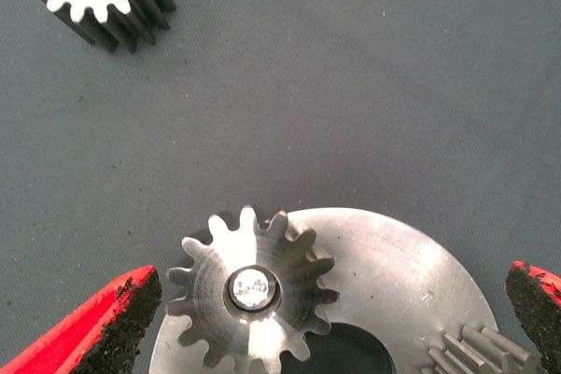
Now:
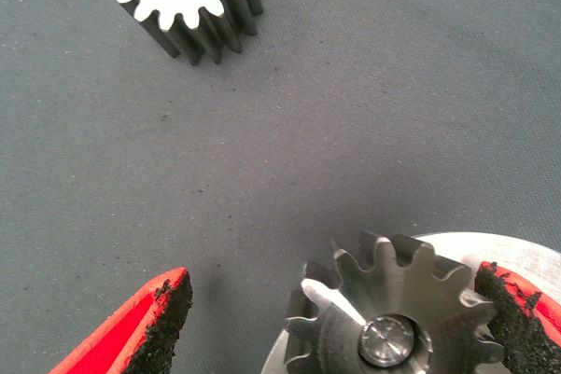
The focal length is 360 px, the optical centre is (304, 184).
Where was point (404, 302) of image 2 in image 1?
[263, 257]
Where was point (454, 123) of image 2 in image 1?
[336, 117]
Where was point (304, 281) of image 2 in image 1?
[184, 239]
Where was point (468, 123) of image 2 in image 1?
[347, 118]
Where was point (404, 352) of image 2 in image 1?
[266, 297]
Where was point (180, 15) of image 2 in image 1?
[90, 9]
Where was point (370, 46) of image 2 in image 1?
[269, 46]
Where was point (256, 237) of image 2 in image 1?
[163, 208]
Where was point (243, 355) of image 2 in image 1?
hidden
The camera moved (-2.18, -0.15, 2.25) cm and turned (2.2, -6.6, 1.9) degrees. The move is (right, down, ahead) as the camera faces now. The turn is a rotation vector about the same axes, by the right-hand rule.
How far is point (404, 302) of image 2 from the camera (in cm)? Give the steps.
Match in image 1: (263, 257)
Lens distortion: small
Without the rotation = (263, 257) rotated by (-2.2, 6.6, -1.9) degrees = (307, 272)
Parallax in x = 307 − 404 = -97 px
Pixels from centre = 307 − 304 = 3 px
Depth = (focal length × move right − pixels from centre × move ahead) / parallax = (360 × (-2.18) − 3 × 2.25) / (-97) = (-784.8 − 6.75) / (-97) = -791.55 / (-97) = 8.2 cm
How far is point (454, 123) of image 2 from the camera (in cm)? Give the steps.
Match in image 1: (336, 117)
Lens distortion: small
Without the rotation = (336, 117) rotated by (-2.2, 6.6, -1.9) degrees = (376, 128)
Parallax in x = 376 − 454 = -78 px
Pixels from centre = 376 − 304 = 72 px
Depth = (focal length × move right − pixels from centre × move ahead) / parallax = (360 × (-2.18) − 72 × 2.25) / (-78) = (-784.8 − 162) / (-78) = -946.8 / (-78) = 12.1 cm
